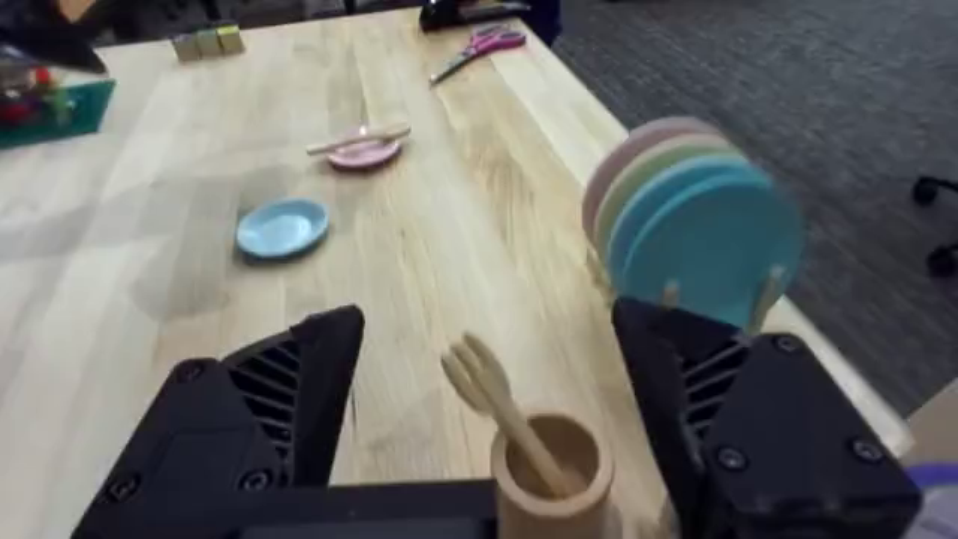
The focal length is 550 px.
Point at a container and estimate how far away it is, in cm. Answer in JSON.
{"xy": [553, 517], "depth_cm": 23.8}
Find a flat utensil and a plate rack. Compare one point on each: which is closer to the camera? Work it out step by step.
Flat utensil: pixel (358, 136), depth ~ 57.8 cm
Plate rack: pixel (689, 225), depth ~ 30.7 cm
Compare the depths: 30.7 < 57.8
Answer: plate rack
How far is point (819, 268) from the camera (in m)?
1.65
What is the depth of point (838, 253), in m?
1.69
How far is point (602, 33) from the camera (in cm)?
313.6
